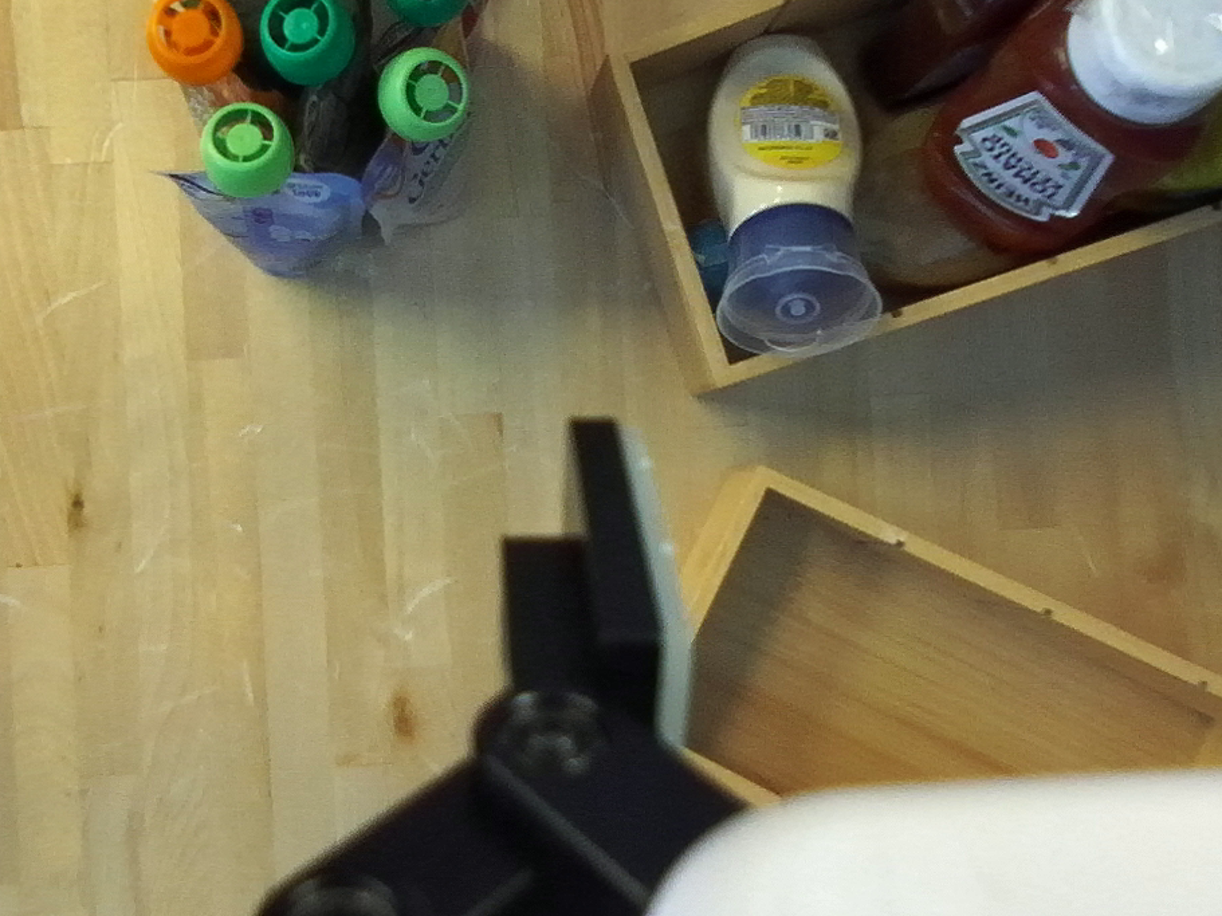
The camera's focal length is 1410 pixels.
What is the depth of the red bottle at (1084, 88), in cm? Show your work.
True size ≈ 7.0 cm
Edge pixels: (1021, 25), (1165, 169)
Size in pixels = √((1165 - 1021)² + (169 - 25)²) = 204 px
Distance from the camera = focal length · true size / size in pixels = 1410 · 7.0 / 204 = 48.4 cm
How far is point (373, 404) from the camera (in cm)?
63.7
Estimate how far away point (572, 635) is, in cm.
12.2
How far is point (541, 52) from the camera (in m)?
0.643
